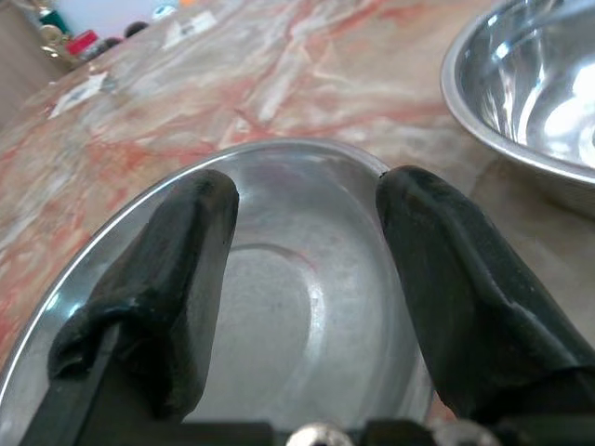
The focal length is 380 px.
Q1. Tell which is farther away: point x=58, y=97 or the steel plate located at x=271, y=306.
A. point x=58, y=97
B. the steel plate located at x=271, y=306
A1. A

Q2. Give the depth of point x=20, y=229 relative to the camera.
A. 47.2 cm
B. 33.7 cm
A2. B

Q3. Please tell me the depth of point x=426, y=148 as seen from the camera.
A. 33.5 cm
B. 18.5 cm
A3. B

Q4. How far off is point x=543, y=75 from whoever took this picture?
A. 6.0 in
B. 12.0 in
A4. A

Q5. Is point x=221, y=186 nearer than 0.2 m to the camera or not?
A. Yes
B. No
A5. A

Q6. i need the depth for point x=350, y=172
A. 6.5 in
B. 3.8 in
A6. A

